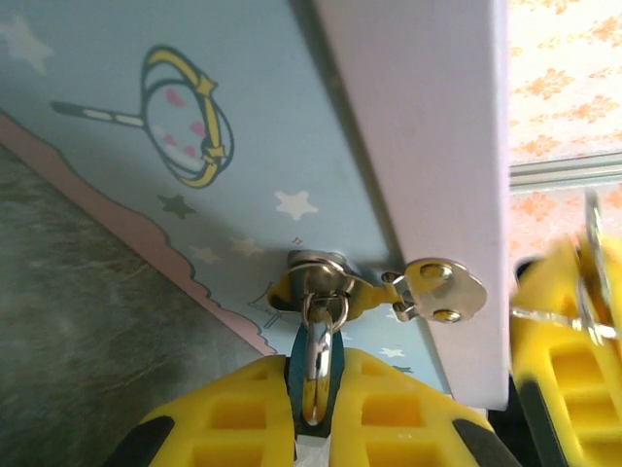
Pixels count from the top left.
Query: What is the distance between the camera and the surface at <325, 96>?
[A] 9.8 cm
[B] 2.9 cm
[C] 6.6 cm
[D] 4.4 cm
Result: D
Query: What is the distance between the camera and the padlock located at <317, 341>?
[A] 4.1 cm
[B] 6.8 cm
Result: B
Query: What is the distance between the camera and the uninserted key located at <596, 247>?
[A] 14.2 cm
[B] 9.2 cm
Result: B
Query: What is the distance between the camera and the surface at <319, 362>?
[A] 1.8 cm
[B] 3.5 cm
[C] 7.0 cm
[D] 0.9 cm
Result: C
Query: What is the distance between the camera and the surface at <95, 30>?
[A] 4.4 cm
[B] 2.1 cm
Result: A
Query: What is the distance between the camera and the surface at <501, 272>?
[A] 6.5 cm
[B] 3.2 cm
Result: A
